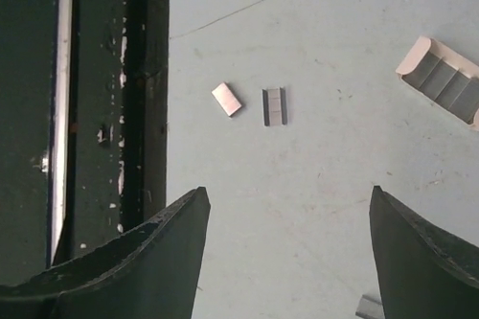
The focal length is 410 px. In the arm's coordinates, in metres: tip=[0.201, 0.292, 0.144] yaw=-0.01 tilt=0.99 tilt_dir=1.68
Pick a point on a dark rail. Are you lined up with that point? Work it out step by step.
Dark rail: at (141, 64)
Going straight down, the gripper lands at: (323, 193)
Error right in the image ~ -0.145 m
Error up in the image ~ 0.101 m
Image right, in the arm's axes = (cos(yaw), sin(yaw)) = (cos(-0.01), sin(-0.01)) = (1.000, -0.010)
Image up, in the arm's axes = (-sin(yaw), cos(yaw)) = (0.010, 1.000)
Move = error right * image right + error up * image up = -0.145 * (1.000, -0.010) + 0.101 * (0.010, 1.000) = (-0.144, 0.102) m
Goal = tip + move = (0.201, 0.292) + (-0.144, 0.102) = (0.057, 0.394) m
Length of the move = sqrt((-0.144)**2 + 0.102**2) = 0.176 m
Lined up (within 0.02 m)? 0.176 >= 0.02, so no
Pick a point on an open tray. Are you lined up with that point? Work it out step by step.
Open tray: at (452, 83)
Going straight down, the gripper lands at: (323, 193)
Error right in the image ~ 0.084 m
Error up in the image ~ 0.071 m
Image right, in the arm's axes = (cos(yaw), sin(yaw)) = (cos(-0.01), sin(-0.01)) = (1.000, -0.010)
Image up, in the arm's axes = (-sin(yaw), cos(yaw)) = (0.010, 1.000)
Move = error right * image right + error up * image up = 0.084 * (1.000, -0.010) + 0.071 * (0.010, 1.000) = (0.085, 0.070) m
Goal = tip + move = (0.201, 0.292) + (0.085, 0.070) = (0.286, 0.362) m
Length of the move = sqrt(0.085**2 + 0.070**2) = 0.110 m
Lined up (within 0.02 m)? 0.110 >= 0.02, so no
